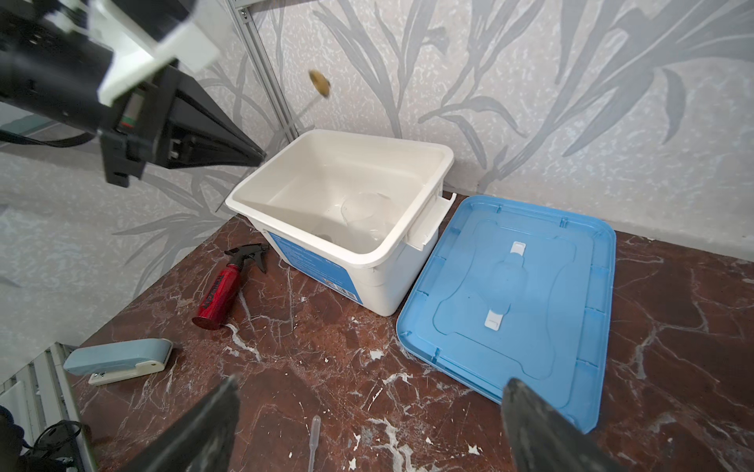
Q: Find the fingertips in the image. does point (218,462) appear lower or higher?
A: In the image, point (218,462) appears lower than the fingertips.
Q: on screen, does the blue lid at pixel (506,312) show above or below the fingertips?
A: In the photo, the blue lid at pixel (506,312) is above the fingertips.
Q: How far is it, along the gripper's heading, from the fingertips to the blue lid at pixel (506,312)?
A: 239 mm more.
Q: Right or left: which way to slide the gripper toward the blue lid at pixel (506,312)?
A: Confirmed: right.
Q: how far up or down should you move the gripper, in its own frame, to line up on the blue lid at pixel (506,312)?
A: Move 179 mm down.
